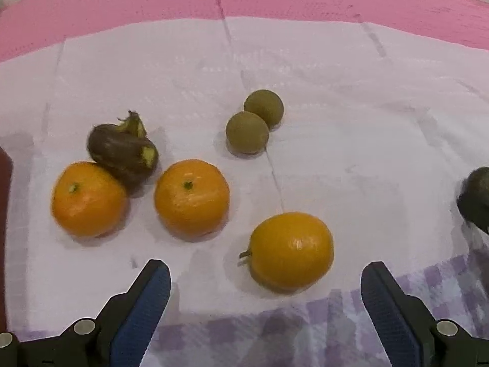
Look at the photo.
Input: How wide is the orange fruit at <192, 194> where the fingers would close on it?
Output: 37mm
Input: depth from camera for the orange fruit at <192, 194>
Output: 142mm
